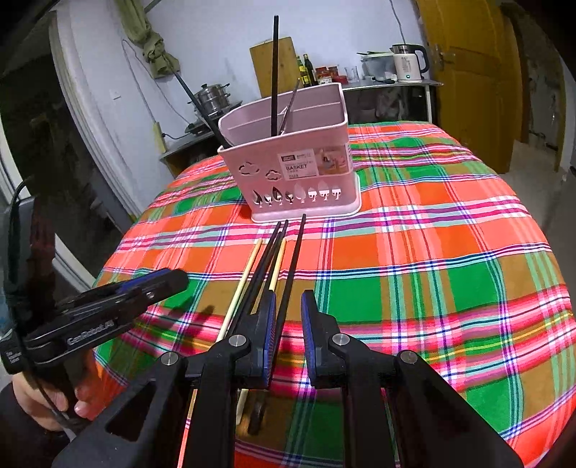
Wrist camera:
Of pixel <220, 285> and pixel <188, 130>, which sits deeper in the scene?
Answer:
Looks like pixel <188, 130>.
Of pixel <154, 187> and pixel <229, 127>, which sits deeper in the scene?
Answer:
Looks like pixel <154, 187>.
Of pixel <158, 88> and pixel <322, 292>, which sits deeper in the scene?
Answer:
Looks like pixel <158, 88>.
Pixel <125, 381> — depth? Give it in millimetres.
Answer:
Estimated at 164 millimeters.
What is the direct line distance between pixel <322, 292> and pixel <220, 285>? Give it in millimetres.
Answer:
~111 millimeters
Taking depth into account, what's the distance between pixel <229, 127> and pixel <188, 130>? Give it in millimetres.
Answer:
approx 1202 millimeters
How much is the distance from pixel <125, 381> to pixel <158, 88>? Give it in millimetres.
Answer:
About 1799 millimeters, straight-line.
